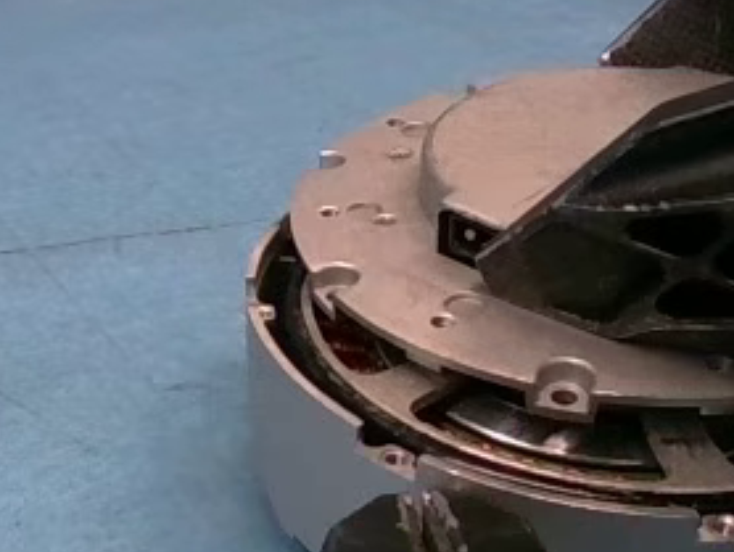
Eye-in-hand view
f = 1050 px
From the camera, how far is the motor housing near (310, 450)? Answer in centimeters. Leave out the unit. 12
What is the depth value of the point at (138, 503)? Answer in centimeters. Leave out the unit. 14
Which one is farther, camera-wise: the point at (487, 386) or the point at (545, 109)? point at (545, 109)
